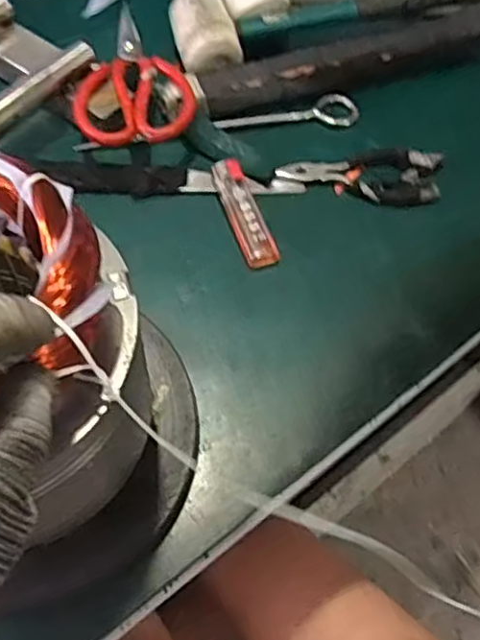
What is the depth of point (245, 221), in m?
0.471
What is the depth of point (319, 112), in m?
0.528
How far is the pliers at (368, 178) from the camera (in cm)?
49.5
